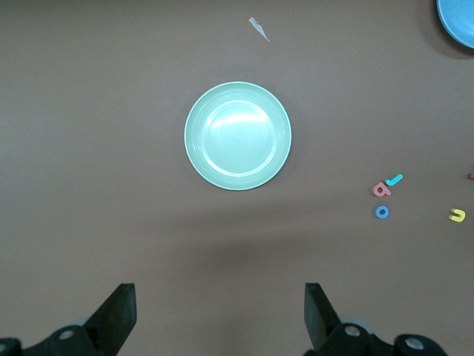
### How far do the fingertips need to slide left or right to match up with the green plate at (238, 136)?
right 0.3 in

### Along the approach axis only, how far from the fingertips to the green plate at (238, 136)?
approximately 15.5 in

### Is it an upward or downward move in the gripper's image to point at the green plate at (238, 136)?
up

